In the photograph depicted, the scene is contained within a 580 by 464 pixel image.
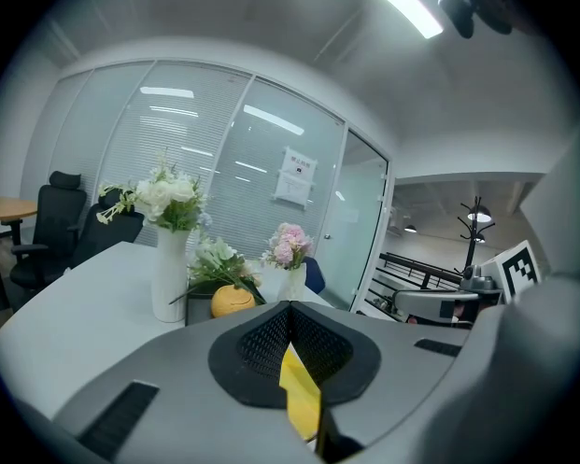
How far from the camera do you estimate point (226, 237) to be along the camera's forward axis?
3.544ft

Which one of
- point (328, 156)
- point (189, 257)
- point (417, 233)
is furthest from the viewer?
point (417, 233)

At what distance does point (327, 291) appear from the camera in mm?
2055

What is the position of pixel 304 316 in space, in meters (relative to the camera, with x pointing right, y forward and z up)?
(0.010, 0.087, -0.057)

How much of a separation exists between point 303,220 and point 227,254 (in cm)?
100.2

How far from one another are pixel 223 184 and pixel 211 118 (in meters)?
0.59

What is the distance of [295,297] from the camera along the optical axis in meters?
0.35

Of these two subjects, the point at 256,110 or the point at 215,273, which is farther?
the point at 256,110

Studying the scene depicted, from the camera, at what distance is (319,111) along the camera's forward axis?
1.22 meters

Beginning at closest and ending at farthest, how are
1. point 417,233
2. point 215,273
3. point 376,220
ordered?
point 215,273, point 376,220, point 417,233

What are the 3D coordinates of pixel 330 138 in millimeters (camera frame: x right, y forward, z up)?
(428, 1305, 994)

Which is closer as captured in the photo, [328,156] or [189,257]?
[189,257]

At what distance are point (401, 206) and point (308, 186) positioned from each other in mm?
3844

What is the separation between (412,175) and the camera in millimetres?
1516

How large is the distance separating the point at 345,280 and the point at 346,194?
1.21 meters

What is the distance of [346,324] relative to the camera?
0.06 meters

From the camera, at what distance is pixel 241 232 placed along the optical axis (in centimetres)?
112.2

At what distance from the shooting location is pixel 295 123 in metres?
1.15

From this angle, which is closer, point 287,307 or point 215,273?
point 287,307

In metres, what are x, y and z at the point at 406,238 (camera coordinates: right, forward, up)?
(3.479, 3.504, -0.200)

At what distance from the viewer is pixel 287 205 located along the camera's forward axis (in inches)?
48.95

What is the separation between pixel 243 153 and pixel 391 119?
2436 mm

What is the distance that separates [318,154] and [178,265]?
143.2 cm
